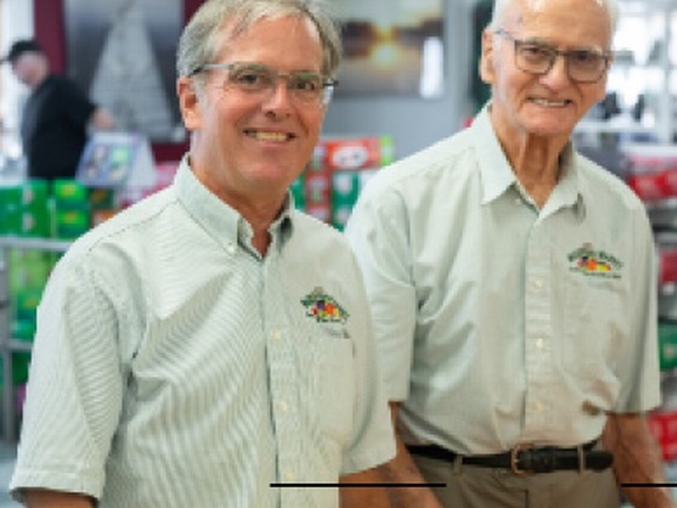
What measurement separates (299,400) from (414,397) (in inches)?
33.4

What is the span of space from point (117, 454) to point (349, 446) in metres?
0.48

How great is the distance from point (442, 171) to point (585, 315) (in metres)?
0.39

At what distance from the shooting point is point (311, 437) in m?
2.71

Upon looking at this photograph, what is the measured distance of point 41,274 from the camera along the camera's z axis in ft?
31.5

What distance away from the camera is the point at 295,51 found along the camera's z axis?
8.57 ft

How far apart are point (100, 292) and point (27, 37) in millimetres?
10353

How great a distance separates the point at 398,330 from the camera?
3.42 m

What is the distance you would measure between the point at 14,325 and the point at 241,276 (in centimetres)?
730

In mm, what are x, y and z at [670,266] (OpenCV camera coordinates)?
(1565, 58, 8575)

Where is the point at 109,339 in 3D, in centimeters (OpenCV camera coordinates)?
(-32, 12, 253)

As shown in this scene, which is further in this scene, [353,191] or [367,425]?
[353,191]

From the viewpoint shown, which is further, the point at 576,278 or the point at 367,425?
the point at 576,278

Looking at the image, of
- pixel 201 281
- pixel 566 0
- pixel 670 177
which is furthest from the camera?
pixel 670 177

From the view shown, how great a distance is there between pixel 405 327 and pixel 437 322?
0.21 ft

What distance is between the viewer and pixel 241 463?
2612mm

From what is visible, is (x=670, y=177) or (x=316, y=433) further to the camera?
(x=670, y=177)

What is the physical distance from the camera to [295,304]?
2.72 meters

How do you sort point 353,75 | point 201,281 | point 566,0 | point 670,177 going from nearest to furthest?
point 201,281 < point 566,0 < point 670,177 < point 353,75

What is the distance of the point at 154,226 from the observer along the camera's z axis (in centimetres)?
264

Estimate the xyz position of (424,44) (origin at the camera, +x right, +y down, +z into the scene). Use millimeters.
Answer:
(623, -1510, 13164)

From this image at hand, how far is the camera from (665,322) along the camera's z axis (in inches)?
336

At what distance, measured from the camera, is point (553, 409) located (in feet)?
11.5
